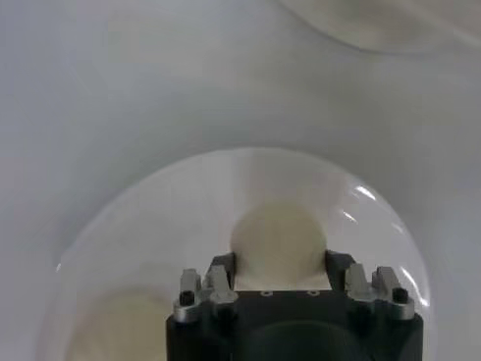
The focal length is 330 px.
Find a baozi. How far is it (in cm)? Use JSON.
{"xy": [280, 237], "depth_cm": 22.8}
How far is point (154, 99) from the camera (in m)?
0.24
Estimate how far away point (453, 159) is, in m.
0.29
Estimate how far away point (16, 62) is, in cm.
22.6
